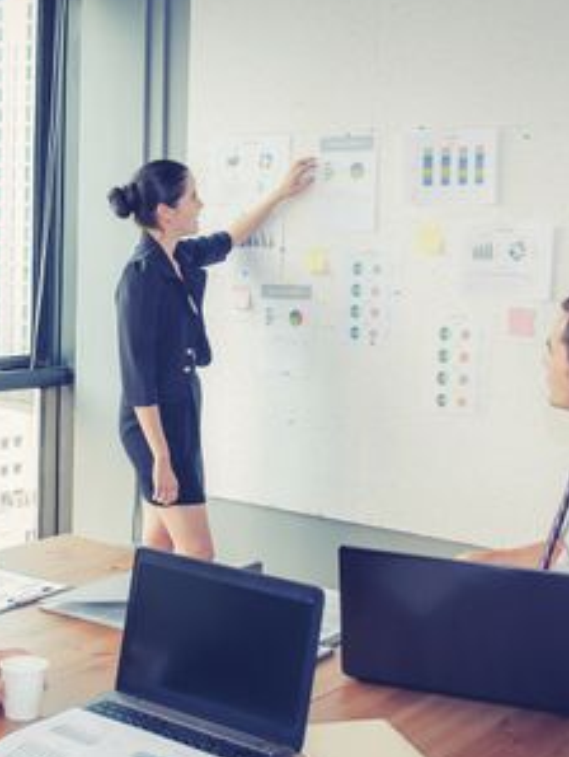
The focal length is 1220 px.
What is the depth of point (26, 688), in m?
1.693
